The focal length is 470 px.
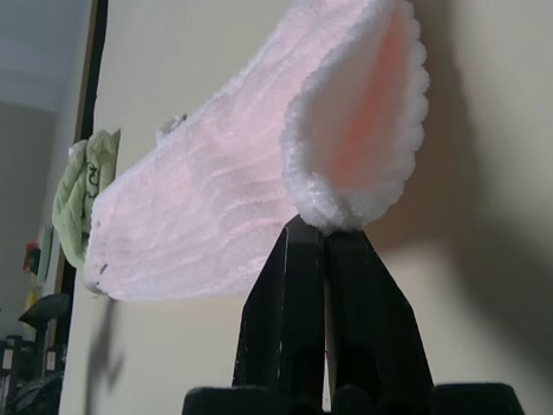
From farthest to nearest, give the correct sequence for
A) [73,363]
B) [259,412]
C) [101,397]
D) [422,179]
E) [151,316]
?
[73,363], [101,397], [151,316], [422,179], [259,412]

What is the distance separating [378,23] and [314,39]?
4.5 centimetres

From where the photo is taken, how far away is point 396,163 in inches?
5.16

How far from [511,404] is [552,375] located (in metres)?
0.043

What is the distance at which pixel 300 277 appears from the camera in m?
0.093

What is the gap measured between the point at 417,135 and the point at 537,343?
62 mm

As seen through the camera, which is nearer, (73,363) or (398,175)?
(398,175)

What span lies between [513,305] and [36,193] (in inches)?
86.55

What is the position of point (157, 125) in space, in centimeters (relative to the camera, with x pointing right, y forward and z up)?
(-11.7, 45.0, 8.0)

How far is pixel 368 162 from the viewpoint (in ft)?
0.434

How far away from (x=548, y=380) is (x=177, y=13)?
45.8 centimetres

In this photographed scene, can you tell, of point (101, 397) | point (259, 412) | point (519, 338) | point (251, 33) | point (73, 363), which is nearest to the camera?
point (259, 412)

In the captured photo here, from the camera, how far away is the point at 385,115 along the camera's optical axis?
0.138 m

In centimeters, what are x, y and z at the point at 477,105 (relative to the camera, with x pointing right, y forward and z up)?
(5.4, 12.3, 2.7)

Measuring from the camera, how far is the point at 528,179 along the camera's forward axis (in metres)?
0.107

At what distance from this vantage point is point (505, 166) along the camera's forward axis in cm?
11.3

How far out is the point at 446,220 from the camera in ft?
0.421

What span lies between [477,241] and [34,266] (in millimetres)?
1492

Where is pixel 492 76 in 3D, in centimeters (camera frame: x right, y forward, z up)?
(5.6, 12.0, 3.4)

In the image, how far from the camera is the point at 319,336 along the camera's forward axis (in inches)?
3.16

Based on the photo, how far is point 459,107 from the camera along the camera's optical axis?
0.427 feet

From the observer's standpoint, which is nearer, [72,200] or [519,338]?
[519,338]

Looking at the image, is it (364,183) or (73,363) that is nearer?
(364,183)
